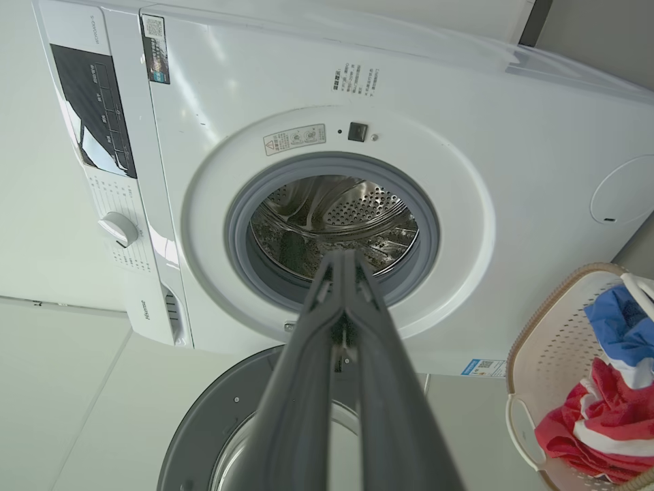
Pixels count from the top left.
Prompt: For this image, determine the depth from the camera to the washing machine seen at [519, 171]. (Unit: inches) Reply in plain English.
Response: I'd estimate 16.8in.

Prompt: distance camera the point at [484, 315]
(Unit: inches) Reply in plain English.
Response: It's roughly 24.0in from the lens.

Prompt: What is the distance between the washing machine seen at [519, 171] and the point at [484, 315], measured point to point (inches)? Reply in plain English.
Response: approx 11.5in

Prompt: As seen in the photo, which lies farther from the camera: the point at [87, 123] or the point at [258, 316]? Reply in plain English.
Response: It's the point at [258, 316].

